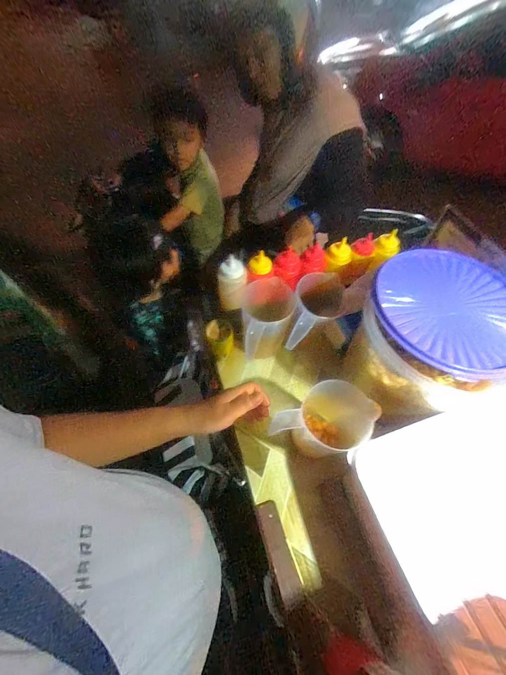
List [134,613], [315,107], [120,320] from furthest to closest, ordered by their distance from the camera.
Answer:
[120,320] → [315,107] → [134,613]

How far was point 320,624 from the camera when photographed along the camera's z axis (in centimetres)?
41.1

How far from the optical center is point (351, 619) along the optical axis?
0.41m

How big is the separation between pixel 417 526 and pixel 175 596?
0.32m

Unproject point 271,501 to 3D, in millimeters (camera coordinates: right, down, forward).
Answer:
(33, 292, 498)

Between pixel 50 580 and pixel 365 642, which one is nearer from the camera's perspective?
pixel 50 580

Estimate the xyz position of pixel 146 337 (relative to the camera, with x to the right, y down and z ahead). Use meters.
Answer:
(-0.314, -0.001, 0.821)

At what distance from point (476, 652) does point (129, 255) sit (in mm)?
847

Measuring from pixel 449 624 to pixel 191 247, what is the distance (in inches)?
42.90

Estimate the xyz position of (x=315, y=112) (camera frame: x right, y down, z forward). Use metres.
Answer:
(0.144, -0.518, 0.640)

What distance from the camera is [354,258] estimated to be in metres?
0.60

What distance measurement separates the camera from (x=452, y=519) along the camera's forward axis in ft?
1.27

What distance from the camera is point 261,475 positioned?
52.1 cm

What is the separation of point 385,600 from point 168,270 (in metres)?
0.77

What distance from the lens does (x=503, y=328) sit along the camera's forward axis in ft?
1.43

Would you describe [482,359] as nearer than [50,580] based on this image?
No

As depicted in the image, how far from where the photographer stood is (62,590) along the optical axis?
0.20 m

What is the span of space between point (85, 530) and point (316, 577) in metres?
0.39

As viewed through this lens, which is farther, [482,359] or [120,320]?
[120,320]

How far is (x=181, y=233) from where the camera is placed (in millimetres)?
963

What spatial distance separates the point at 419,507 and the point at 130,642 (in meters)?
0.37

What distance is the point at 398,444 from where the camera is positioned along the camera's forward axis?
0.44 metres

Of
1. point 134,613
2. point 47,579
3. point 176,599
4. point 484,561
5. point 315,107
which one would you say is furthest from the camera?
point 315,107
